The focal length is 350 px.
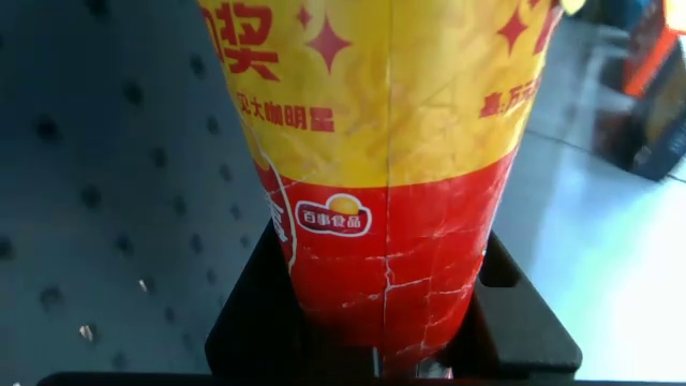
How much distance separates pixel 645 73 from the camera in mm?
464

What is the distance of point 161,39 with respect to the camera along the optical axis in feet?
0.355

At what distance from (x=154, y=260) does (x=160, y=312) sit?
1.16 inches

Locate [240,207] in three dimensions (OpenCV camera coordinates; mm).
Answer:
(-51, 5, 173)

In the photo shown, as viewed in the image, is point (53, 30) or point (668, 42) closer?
point (53, 30)

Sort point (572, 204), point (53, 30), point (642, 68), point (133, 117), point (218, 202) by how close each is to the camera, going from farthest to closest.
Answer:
1. point (642, 68)
2. point (572, 204)
3. point (218, 202)
4. point (133, 117)
5. point (53, 30)

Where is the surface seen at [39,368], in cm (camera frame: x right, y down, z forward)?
(-10.0, 5.6, 11.3)

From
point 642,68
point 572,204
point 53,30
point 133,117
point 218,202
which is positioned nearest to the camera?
point 53,30

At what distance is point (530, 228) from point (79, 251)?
0.354 meters

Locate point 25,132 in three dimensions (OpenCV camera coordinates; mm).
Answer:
(-80, -17, 87)

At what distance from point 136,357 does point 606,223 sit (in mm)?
416

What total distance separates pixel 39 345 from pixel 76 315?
0.012 m

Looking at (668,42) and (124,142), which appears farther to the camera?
(668,42)

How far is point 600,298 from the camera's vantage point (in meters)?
0.290

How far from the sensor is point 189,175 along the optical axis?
138 mm

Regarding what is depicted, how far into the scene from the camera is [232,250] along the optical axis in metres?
0.180

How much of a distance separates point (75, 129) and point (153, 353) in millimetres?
109

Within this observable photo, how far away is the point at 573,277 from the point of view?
0.306 metres

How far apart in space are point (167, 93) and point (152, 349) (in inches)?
4.46

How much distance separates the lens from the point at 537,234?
1.111 ft

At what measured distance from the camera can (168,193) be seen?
0.132 meters

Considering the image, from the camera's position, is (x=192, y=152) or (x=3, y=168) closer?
(x=3, y=168)

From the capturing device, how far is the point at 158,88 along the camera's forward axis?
113mm
